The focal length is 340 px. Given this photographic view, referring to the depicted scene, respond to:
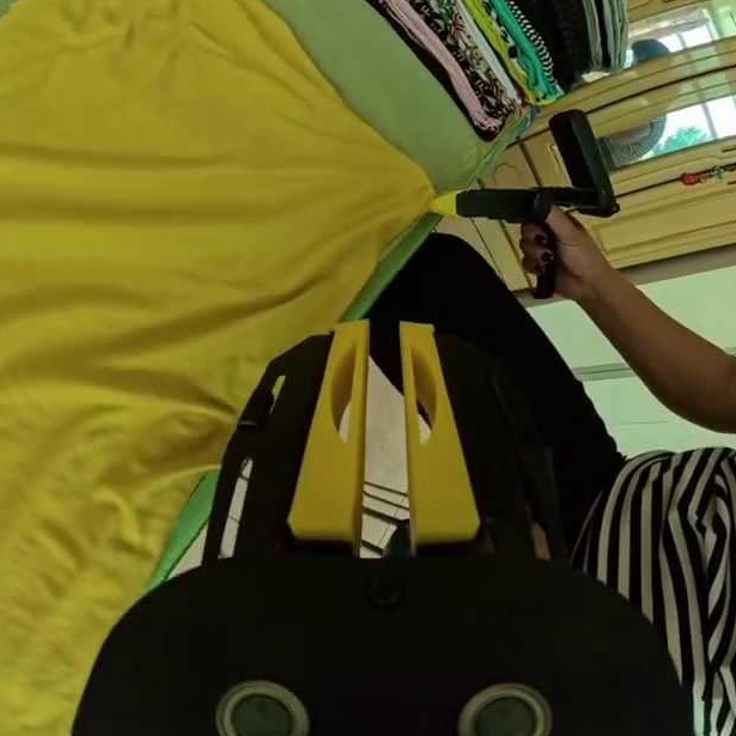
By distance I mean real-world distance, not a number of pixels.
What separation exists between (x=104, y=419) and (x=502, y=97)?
1295 mm

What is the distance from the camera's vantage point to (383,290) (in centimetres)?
55.4

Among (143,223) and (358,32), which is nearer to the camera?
(143,223)

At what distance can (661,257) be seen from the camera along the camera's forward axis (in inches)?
70.03

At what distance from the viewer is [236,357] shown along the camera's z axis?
39.8 cm

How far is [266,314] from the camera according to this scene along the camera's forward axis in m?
0.427

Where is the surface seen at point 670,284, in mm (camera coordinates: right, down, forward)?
(2064, -524, 1681)

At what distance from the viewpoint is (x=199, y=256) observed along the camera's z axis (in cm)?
37.6

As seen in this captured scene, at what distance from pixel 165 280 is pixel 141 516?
0.274m

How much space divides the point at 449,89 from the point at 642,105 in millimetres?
1633

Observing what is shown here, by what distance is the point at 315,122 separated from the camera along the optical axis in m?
0.488

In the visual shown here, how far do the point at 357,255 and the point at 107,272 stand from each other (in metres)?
0.359

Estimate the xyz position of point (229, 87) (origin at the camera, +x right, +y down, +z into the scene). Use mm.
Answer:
(-223, -425, 384)

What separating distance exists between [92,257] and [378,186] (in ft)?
1.550

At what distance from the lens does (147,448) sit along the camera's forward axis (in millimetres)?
334

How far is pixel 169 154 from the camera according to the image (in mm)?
341

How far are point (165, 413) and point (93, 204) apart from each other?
26.0cm

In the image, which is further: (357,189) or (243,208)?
(357,189)

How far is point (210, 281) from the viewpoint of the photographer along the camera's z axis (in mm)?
385

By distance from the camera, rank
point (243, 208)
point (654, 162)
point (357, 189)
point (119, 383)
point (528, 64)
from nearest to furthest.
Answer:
point (119, 383), point (243, 208), point (357, 189), point (528, 64), point (654, 162)

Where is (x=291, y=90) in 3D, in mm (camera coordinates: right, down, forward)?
(-141, -476, 455)

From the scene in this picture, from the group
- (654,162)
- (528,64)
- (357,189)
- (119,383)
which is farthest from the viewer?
(654,162)

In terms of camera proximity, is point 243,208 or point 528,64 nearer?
point 243,208
